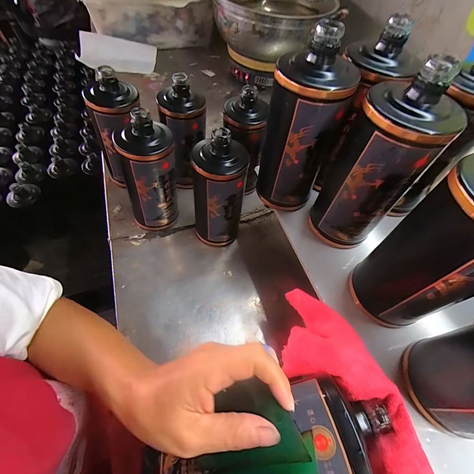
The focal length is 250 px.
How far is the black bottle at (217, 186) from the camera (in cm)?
38.8
